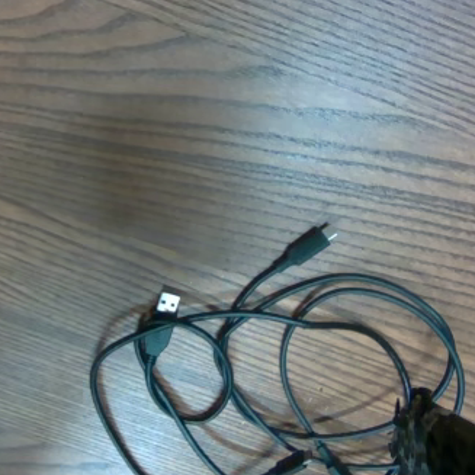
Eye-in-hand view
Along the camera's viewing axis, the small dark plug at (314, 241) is twenty-eight centimetres out.
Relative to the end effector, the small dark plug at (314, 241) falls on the right.
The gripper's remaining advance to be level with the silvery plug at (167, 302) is eighteen centimetres.
